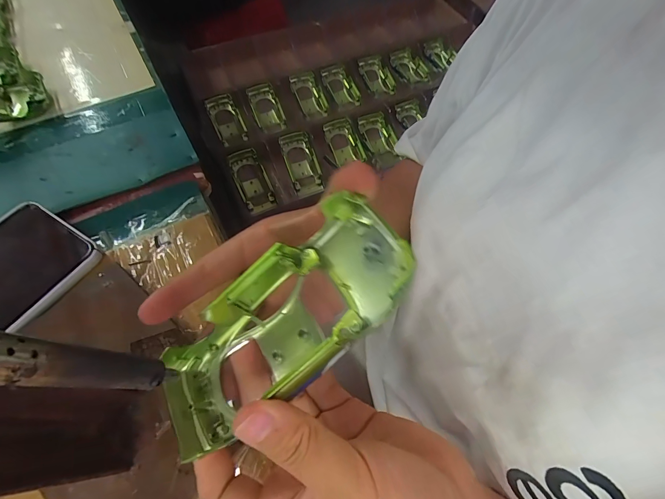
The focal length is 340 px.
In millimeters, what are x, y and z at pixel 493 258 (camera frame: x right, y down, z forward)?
(89, 5, 189)

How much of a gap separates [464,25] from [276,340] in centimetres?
85.3

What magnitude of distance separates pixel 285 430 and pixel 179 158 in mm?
251

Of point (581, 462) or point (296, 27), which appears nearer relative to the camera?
point (581, 462)

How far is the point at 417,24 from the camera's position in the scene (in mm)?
811

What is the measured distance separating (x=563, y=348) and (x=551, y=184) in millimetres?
79

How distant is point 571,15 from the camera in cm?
18.7

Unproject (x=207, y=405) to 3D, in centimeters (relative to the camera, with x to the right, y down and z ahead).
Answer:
(-6.2, 7.8, 17.0)

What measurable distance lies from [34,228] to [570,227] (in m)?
0.339

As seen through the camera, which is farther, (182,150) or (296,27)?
(296,27)

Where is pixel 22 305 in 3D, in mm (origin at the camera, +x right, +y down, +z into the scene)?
(-199, 36, 218)

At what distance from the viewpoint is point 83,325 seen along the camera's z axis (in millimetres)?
216

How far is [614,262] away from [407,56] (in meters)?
0.733

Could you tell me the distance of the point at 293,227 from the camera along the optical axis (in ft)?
0.611

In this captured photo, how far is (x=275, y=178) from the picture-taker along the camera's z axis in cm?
59.3

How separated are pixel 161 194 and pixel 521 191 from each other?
260 millimetres

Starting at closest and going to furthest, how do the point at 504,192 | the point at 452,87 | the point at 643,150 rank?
the point at 643,150, the point at 504,192, the point at 452,87

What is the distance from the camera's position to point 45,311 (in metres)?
0.218

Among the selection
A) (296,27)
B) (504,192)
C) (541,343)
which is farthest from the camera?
(296,27)

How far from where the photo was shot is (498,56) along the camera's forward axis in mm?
230

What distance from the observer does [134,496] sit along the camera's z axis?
0.578ft

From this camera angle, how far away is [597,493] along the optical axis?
0.138 metres

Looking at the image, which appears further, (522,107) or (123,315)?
(123,315)
